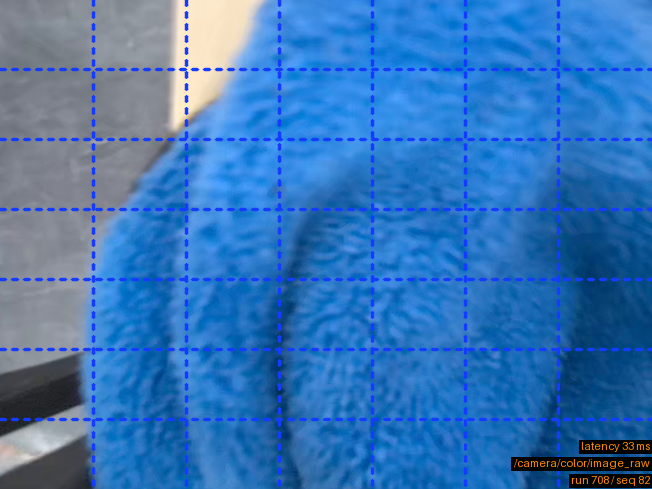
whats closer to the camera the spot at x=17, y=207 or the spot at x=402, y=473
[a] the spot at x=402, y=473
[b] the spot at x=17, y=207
a
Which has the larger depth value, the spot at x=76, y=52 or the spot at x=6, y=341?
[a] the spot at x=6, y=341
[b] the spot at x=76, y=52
a
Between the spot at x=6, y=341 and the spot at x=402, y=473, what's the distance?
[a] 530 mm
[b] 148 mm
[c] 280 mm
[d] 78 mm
b
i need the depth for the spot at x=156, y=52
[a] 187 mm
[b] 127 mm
b
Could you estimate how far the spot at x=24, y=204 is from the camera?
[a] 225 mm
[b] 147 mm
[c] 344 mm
b
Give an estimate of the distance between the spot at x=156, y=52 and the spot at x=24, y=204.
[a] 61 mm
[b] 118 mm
a
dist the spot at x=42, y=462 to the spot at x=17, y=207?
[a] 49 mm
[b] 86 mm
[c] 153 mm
b
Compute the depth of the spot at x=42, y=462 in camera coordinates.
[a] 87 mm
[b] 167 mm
a
